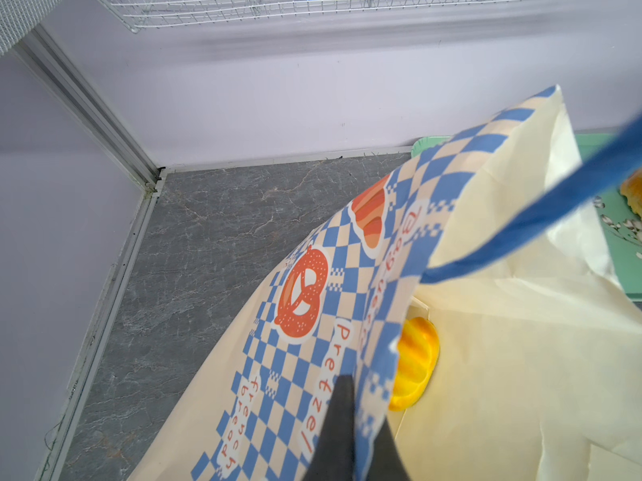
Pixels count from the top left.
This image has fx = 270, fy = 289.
1. farther from camera: the point at column 158, row 133 or the point at column 529, row 23? Tell me briefly.
I'd go with the point at column 158, row 133.
2. Distance from camera: which is greater, the point at column 89, row 152 or the point at column 307, row 265? Tell me briefly.
The point at column 89, row 152 is deeper.
3. Give me the depth of the point at column 227, row 168. Tell me briefly.
Close to 548 mm.
